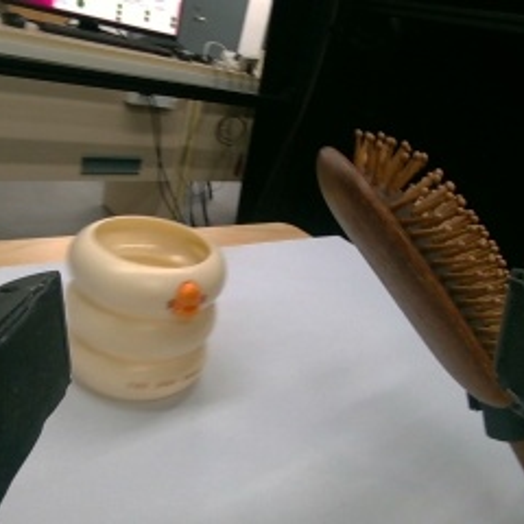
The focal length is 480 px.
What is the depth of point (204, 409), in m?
0.322
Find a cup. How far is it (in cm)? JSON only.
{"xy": [140, 271], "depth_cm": 27.3}
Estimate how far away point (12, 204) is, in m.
2.010
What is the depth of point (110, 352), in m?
0.294
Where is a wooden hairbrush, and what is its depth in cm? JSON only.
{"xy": [413, 230], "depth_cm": 17.8}
